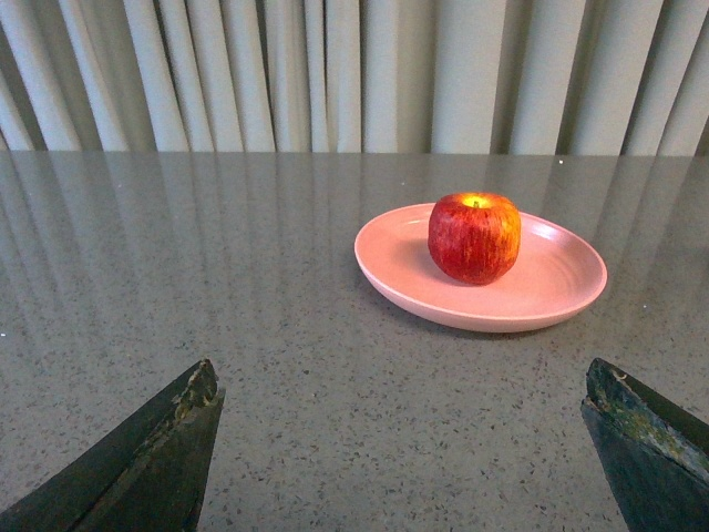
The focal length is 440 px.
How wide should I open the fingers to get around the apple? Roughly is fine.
7 cm
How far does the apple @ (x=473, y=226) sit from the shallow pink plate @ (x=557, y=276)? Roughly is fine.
9 cm
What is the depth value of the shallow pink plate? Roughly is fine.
35 cm
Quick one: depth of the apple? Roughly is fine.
32 cm
